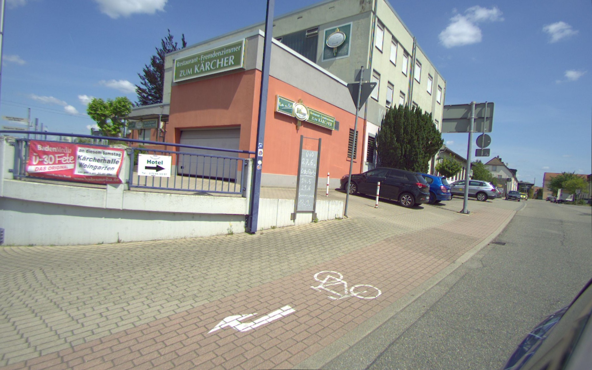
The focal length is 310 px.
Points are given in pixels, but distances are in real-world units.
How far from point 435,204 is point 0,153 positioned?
15353 millimetres

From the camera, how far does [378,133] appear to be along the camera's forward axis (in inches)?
741

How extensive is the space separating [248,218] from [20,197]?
4399 mm

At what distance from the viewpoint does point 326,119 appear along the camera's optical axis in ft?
46.4

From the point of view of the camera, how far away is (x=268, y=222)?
22.5 feet

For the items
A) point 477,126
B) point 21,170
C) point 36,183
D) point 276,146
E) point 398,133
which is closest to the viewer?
point 36,183

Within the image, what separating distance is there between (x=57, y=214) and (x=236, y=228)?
3442mm

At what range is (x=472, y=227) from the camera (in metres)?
9.58

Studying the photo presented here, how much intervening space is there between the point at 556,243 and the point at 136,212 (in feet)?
33.8

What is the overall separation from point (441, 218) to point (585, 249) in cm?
393

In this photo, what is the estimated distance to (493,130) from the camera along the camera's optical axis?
13266 mm

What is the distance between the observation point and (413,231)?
25.3 ft

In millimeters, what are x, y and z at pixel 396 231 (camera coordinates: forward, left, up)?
(7380, -2509, -1155)

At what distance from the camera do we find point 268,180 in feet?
37.9

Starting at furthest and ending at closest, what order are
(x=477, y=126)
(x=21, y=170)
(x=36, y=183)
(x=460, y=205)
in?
1. (x=460, y=205)
2. (x=477, y=126)
3. (x=21, y=170)
4. (x=36, y=183)

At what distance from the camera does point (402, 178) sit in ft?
42.1

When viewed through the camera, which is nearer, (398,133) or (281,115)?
(281,115)

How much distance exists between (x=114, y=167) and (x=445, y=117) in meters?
13.8

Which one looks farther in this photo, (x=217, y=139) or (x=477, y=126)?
(x=477, y=126)

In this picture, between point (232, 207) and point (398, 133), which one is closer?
point (232, 207)

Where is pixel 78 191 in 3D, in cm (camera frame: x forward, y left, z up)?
(578, 404, -18)

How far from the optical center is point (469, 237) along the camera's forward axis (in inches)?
312

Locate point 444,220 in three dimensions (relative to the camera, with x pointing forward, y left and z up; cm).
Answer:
(1042, -519, -128)
